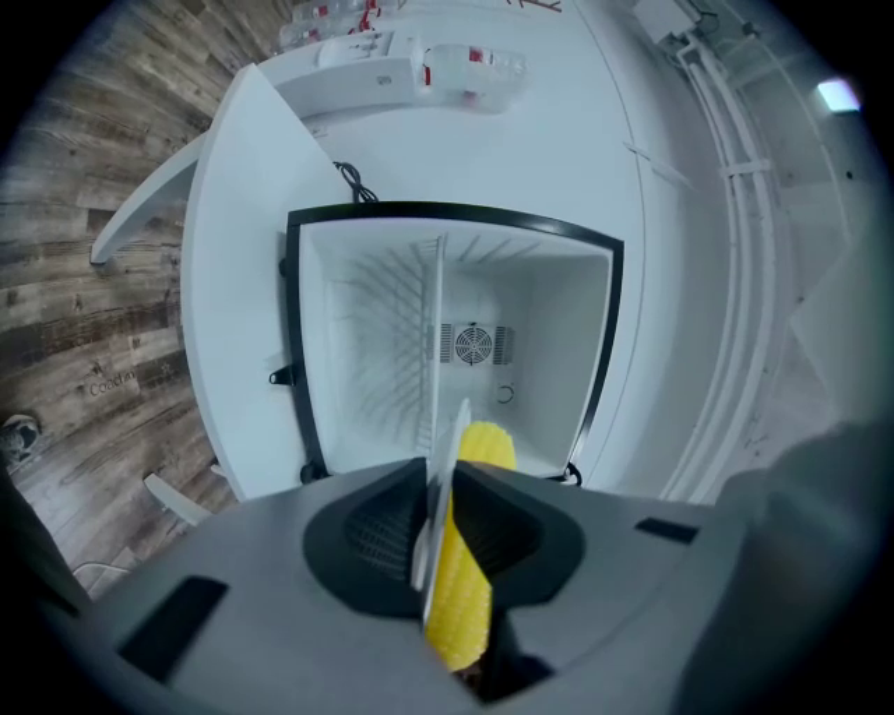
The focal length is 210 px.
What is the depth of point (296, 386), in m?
0.263
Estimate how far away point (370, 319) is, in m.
0.444
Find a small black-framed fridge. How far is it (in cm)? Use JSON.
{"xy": [421, 306], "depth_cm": 44.6}
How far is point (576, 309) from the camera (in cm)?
31.4
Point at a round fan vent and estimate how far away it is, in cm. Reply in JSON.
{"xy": [472, 344], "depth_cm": 47.0}
